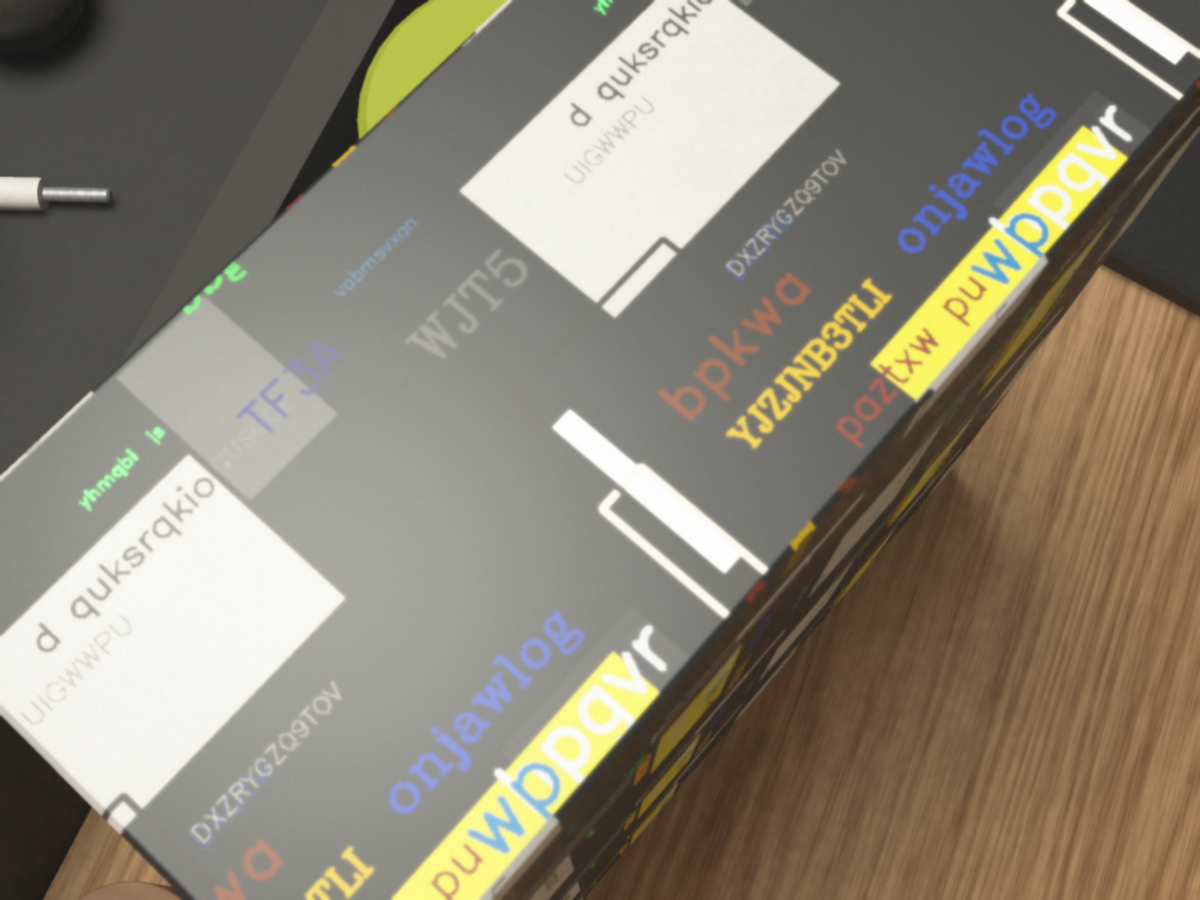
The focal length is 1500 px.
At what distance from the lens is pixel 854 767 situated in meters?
0.36

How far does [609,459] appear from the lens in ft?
0.48

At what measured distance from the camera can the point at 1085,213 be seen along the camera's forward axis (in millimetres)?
157

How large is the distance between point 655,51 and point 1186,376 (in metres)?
0.27

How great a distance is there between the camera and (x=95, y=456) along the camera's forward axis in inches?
5.82

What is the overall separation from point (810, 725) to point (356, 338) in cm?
23.5

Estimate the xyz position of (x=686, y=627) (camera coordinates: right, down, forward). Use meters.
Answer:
(0.008, 0.017, 0.142)

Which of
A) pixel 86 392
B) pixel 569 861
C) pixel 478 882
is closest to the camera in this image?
pixel 478 882

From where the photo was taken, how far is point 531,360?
151 mm

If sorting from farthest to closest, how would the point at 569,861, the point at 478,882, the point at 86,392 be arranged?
the point at 86,392
the point at 569,861
the point at 478,882

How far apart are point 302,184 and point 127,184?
0.323 ft

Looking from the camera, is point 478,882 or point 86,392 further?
point 86,392

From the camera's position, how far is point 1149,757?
0.36m

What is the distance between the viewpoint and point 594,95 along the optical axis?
6.33 inches

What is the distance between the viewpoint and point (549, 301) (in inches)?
6.03

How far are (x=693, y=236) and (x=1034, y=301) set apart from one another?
5.2 cm

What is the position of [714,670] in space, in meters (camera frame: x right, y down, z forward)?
(0.013, 0.025, 0.169)

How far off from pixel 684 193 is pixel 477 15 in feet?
0.55

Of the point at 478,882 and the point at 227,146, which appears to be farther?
the point at 227,146

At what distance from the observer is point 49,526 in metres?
0.15

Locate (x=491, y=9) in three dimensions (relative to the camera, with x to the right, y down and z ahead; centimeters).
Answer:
(-2.2, -9.1, 30.8)

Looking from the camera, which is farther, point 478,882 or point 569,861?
point 569,861

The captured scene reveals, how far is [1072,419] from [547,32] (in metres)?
0.26
